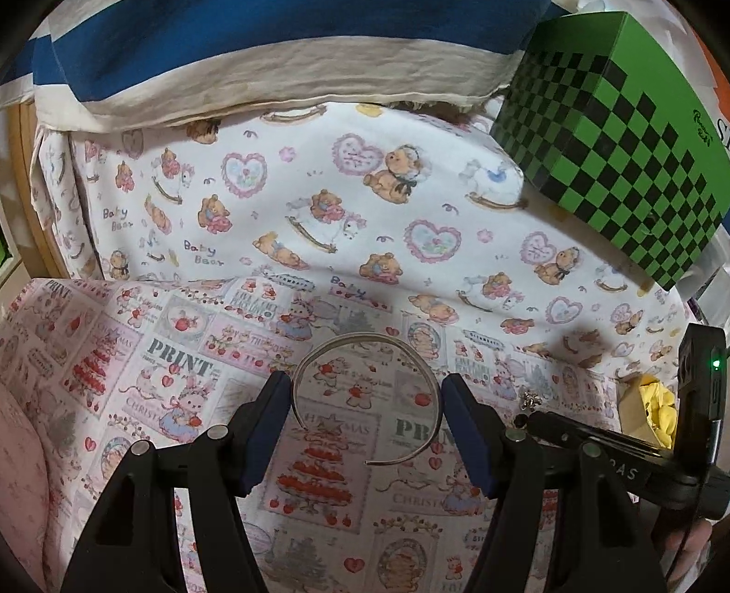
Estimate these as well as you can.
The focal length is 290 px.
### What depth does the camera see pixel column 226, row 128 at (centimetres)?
Depth: 14.3 cm.

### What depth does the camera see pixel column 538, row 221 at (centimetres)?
Depth: 15.3 cm.

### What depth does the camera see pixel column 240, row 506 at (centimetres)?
Depth: 10.8 cm.

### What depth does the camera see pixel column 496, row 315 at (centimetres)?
Depth: 21.8 cm.

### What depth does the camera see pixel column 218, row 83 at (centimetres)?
Depth: 10.6 cm.

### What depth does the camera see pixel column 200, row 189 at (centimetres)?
Depth: 17.2 cm.

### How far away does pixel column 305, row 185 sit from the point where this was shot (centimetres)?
It's about 16.6 cm away.

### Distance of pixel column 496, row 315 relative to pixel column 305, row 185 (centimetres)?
Approximately 17.7 cm.

